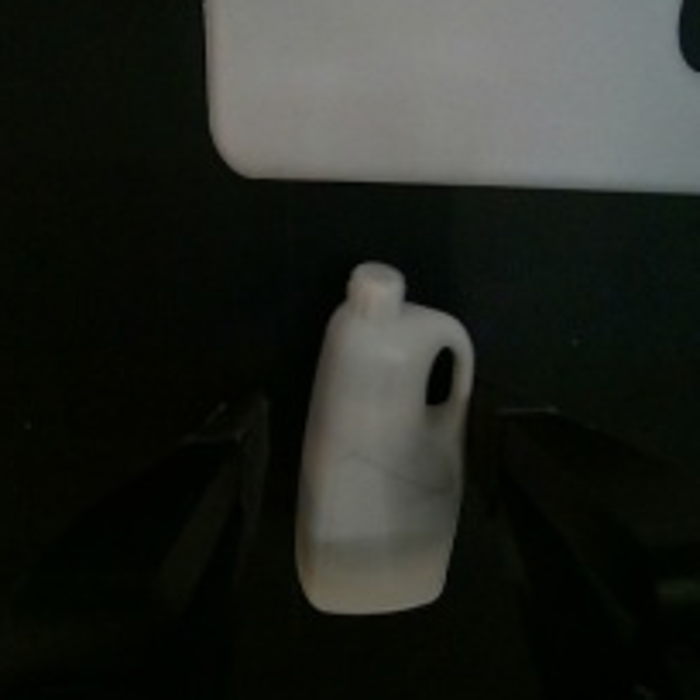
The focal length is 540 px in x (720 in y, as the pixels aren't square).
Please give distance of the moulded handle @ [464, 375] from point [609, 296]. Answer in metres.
0.050m
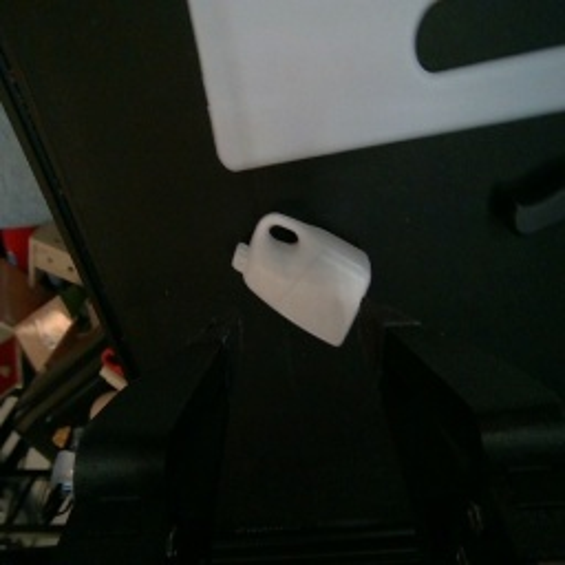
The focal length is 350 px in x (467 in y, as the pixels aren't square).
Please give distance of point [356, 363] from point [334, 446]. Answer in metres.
0.063m
